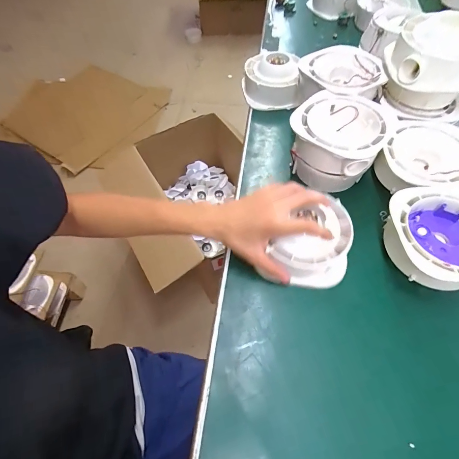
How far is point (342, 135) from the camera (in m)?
0.432
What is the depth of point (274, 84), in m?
0.579
